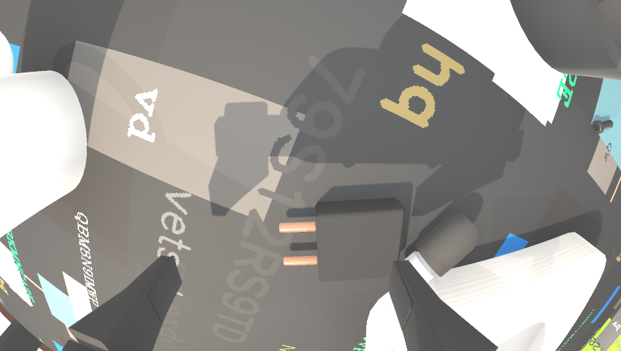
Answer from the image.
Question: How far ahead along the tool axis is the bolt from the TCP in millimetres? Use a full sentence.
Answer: The forward distance from the fingertips along the gripper's axis to the bolt is 24 millimetres.

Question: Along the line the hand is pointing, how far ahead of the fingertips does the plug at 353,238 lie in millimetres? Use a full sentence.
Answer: Measured along the approach axis, the fingertips are short of the plug at 353,238 by 18 millimetres.

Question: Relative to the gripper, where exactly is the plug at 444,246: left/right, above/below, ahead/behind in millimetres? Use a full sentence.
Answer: The fingertips will meet the plug at 444,246 after a gripper-frame move of 74 millimetres to the right, 1 millimetre up and 13 millimetres forward.

